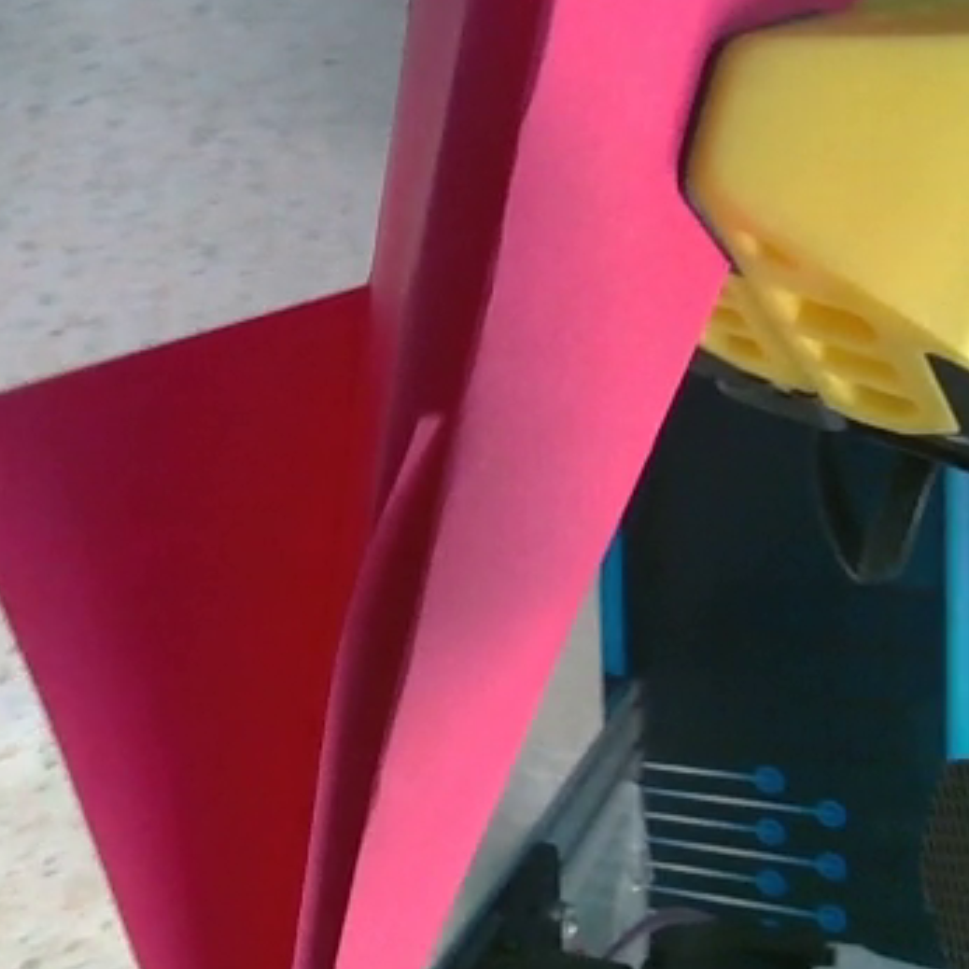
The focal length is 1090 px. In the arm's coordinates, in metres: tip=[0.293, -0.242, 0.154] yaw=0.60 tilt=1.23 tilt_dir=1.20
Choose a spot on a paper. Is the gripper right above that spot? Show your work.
Paper: at (351, 497)
Where the gripper would land: (334, 795)
Error right in the image: about 0.006 m
Error up in the image: about 0.026 m
Image right, in the arm's axes = (cos(yaw), sin(yaw)) = (cos(0.60), sin(0.60)) = (0.825, 0.565)
Image up, in the arm's axes = (-sin(yaw), cos(yaw)) = (-0.565, 0.825)
Move = error right * image right + error up * image up = 0.006 * (0.825, 0.565) + 0.026 * (-0.565, 0.825) = (-0.010, 0.025) m
Target = tip + move = (0.293, -0.242) + (-0.010, 0.025) = (0.283, -0.217) m
Length of the move = sqrt((-0.010)^2 + 0.025^2) = 0.027 m
Lined up (within 0.02 m)? 0.027 >= 0.02, so no
